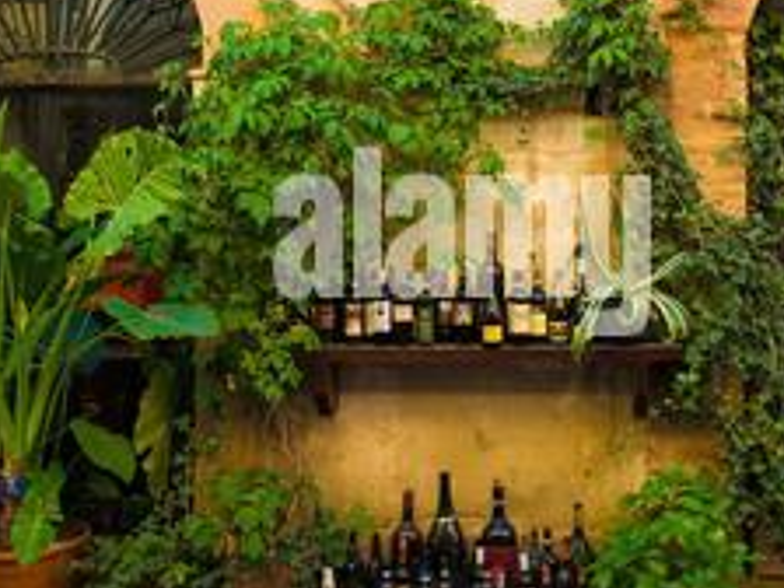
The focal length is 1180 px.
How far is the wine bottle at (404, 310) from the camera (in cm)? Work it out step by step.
Endpoints: (393, 281), (393, 339)
True size: about 27.2 cm
Apparent size = 339 - 281 = 58 px
Depth = focal length * true size / apparent size = 1180 * 27.2 / 58 = 553.4 cm
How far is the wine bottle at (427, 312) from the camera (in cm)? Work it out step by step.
Endpoints: (426, 282), (425, 345)
True size: about 29.1 cm
Apparent size = sqrt((426 - 425)^2 + (345 - 282)^2) = 63 px
Depth = focal length * true size / apparent size = 1180 * 29.1 / 63 = 545.0 cm
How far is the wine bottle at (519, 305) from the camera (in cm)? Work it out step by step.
Endpoints: (519, 271), (516, 338)
True size: about 31.3 cm
Apparent size = sqrt((519 - 516)^2 + (338 - 271)^2) = 67 px
Depth = focal length * true size / apparent size = 1180 * 31.3 / 67 = 551.3 cm
